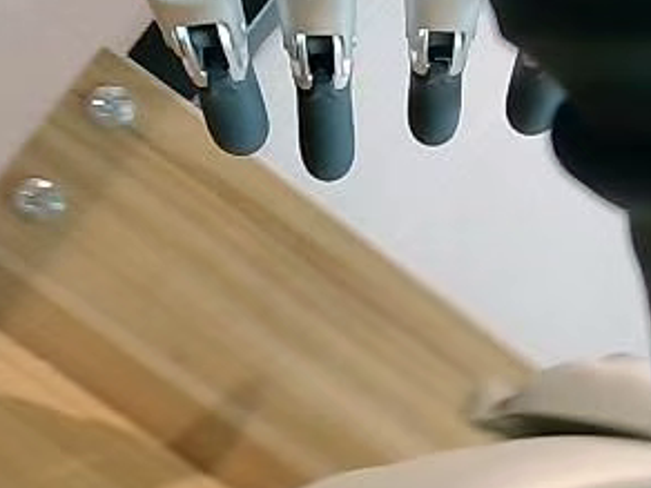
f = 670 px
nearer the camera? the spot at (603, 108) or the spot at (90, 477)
the spot at (603, 108)
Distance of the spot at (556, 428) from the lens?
145 millimetres
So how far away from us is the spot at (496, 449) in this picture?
144 millimetres
